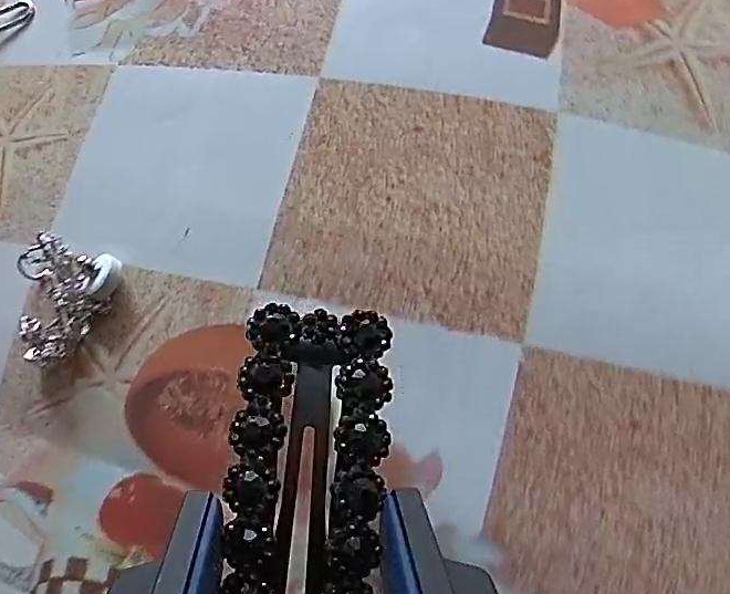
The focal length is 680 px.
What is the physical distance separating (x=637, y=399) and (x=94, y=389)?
13.4 cm

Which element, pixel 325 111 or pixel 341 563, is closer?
pixel 341 563

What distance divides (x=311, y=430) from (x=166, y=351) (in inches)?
2.26

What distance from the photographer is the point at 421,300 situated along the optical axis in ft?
0.53

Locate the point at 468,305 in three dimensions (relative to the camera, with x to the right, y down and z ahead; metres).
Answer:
(0.024, 0.002, 0.160)

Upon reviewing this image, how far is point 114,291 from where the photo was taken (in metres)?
0.17

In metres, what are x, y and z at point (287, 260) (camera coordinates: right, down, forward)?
(-0.019, -0.009, 0.169)

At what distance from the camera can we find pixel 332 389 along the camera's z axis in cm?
12.8

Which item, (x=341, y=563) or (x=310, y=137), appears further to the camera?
(x=310, y=137)

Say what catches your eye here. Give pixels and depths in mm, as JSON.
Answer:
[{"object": "black beaded hair clip", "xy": [303, 506], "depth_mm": 119}, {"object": "silver charm", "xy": [66, 297], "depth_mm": 165}]

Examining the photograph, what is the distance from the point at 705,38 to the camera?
0.17 meters

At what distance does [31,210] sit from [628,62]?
178 mm

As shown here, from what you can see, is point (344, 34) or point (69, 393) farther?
point (344, 34)

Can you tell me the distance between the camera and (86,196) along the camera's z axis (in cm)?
18.2

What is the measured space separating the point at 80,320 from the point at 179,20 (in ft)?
0.33

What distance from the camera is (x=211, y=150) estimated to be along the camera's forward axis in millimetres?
181

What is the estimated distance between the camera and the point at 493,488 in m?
0.15

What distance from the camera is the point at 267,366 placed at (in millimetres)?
126
